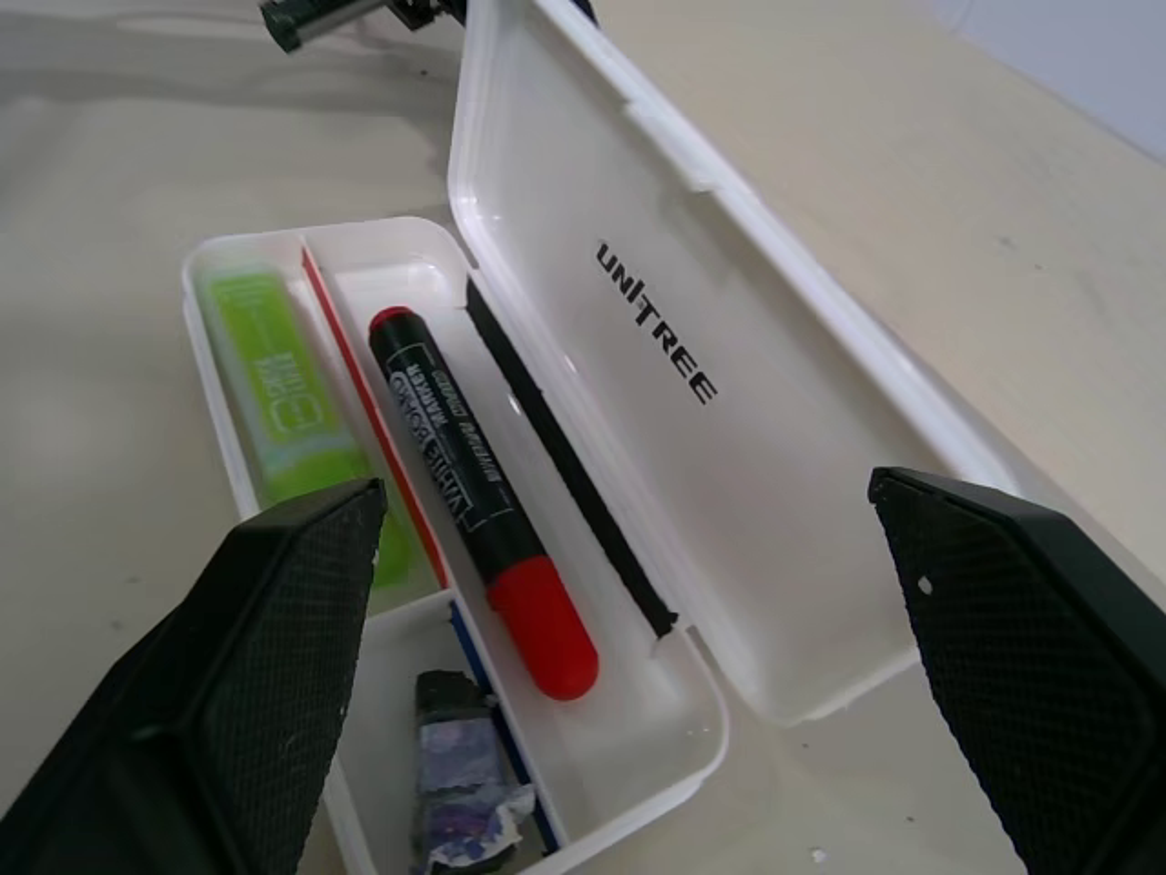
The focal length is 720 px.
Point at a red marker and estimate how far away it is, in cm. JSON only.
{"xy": [523, 587], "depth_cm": 18.4}
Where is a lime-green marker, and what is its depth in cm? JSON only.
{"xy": [305, 451], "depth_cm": 19.7}
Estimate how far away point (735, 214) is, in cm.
15.3
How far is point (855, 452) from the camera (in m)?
0.144
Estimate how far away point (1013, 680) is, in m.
0.071
